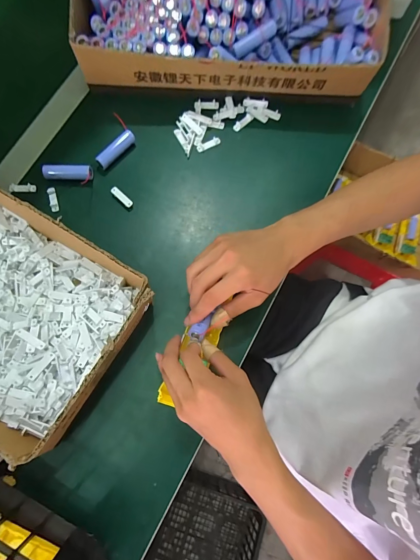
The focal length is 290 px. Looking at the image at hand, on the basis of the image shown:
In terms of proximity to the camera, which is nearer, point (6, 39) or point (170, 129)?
point (170, 129)

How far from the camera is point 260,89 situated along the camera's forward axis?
18.40 inches

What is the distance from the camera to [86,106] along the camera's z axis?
46.4 cm

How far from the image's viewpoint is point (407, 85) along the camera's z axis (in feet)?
4.982

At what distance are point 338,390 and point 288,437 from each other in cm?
8.8

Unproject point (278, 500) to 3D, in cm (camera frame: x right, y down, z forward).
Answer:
(6.4, 21.3, 25.2)

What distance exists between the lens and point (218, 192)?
0.449 metres

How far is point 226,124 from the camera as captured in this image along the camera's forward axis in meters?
0.472

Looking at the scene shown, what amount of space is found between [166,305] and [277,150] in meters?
0.297

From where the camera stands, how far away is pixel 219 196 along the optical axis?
448 mm

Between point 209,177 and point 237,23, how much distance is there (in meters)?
0.218

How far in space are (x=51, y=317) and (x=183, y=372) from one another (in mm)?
189

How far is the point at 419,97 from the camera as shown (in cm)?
153.0

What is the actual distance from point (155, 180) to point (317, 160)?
0.251 meters

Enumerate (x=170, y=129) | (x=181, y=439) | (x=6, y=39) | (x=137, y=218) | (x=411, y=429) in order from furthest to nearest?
(x=6, y=39) → (x=170, y=129) → (x=137, y=218) → (x=181, y=439) → (x=411, y=429)

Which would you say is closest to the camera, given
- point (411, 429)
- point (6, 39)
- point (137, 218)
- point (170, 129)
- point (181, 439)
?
point (411, 429)

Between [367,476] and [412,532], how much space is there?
0.045 metres

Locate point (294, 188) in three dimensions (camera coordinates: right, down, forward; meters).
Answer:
(0.127, -0.134, 0.474)

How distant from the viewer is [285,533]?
9.97 inches

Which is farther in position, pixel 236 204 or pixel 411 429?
pixel 236 204

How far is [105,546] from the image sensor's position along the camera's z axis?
273 millimetres

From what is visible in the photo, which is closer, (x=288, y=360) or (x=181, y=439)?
(x=181, y=439)

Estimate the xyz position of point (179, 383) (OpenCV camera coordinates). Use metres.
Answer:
(-0.032, 0.105, 0.271)
